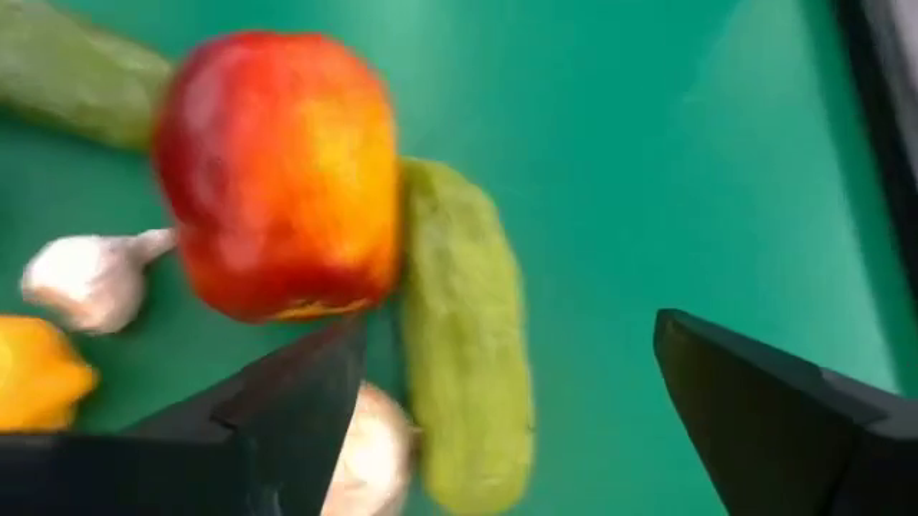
Input: Does the TCP fall short of the cucumber located at column 469, row 381 after 0.9 inches along its heading? (Y/N)
Output: Y
Input: Determine the lateral and vertical displacement of the end effector required to align it with the cucumber located at column 469, row 381 in the gripper frame.
Output: Left 0.2 inches, down 1.5 inches
Input: For the fingers to point straight at the garlic bulb located at column 83, row 271, how much horizontal and vertical travel is needed?
Output: Left 4.9 inches, up 0.1 inches
Input: In the direction the gripper is pointing, how far off is the garlic bulb located at column 83, row 271?
Output: 1.3 inches
